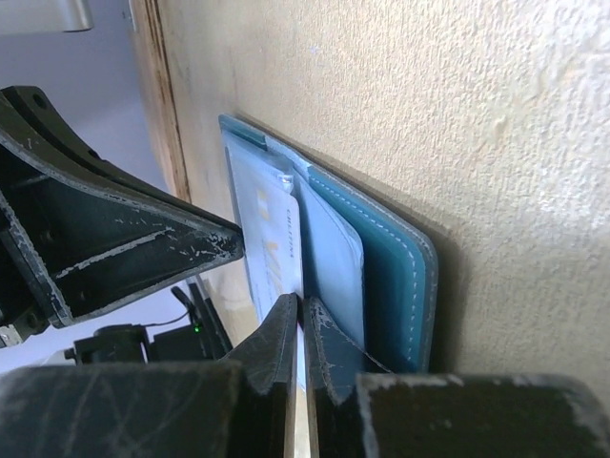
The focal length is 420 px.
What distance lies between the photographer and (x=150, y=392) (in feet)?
0.105

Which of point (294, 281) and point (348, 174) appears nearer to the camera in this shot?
point (348, 174)

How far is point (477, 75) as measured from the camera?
68 millimetres

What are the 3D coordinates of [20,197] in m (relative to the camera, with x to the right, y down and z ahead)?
(-0.116, -0.013, 0.168)

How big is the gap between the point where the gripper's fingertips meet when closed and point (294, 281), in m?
0.010

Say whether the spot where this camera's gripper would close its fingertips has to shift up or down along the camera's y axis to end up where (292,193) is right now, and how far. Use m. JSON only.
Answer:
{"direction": "up", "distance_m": 0.040}

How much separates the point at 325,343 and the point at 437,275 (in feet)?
0.096

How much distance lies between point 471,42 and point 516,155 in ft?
0.066

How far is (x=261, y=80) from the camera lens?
0.535 ft

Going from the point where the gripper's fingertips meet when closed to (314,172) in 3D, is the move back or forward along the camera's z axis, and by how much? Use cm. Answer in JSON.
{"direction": "back", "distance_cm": 2.0}

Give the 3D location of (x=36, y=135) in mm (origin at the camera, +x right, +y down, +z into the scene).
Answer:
(-110, -38, 169)

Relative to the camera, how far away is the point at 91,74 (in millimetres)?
591

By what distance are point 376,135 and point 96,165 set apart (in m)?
0.141

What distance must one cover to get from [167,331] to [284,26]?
17.74 inches

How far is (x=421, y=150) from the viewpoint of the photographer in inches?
3.37

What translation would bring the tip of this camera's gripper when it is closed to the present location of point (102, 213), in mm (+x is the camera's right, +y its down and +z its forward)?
(-86, -35, 30)

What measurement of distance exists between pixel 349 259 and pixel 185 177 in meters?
0.350

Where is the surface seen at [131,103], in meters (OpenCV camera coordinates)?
(-0.263, -0.189, 0.627)

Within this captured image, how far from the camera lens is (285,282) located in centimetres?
15.7

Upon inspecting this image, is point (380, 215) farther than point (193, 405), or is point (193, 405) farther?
point (380, 215)

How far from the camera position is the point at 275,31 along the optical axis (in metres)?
0.139

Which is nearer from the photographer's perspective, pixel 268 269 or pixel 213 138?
pixel 268 269

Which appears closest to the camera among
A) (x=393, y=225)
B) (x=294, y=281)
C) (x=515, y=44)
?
(x=515, y=44)

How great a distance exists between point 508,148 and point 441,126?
0.051 feet

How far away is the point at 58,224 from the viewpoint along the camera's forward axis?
0.177 metres

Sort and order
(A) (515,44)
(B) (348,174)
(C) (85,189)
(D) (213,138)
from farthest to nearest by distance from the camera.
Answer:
(D) (213,138) → (C) (85,189) → (B) (348,174) → (A) (515,44)

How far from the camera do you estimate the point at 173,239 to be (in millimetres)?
188
